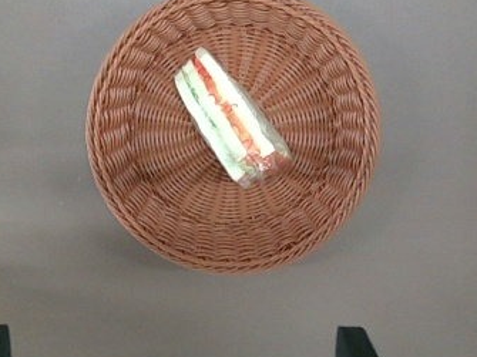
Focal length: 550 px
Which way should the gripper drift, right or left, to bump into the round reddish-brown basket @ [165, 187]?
left
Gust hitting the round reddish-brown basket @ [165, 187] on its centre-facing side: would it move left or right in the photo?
left
